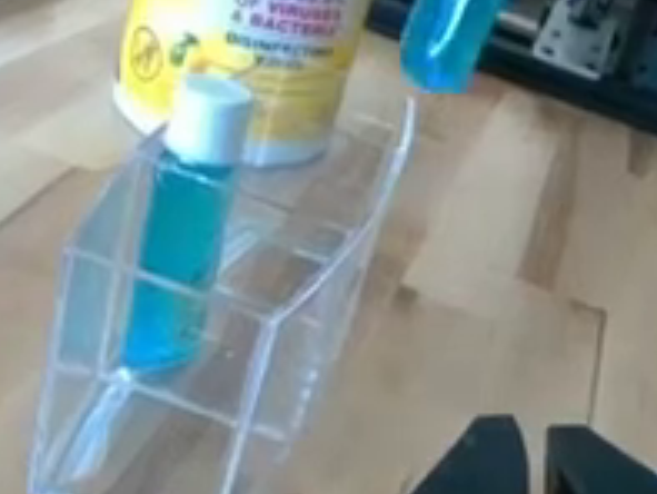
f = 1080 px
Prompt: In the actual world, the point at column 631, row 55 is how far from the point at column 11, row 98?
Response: 16.7 in

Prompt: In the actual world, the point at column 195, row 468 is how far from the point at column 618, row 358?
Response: 8.0 in

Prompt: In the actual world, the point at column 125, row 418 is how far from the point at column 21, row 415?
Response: 1.2 in

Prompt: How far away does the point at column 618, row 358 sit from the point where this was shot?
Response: 17.6 in

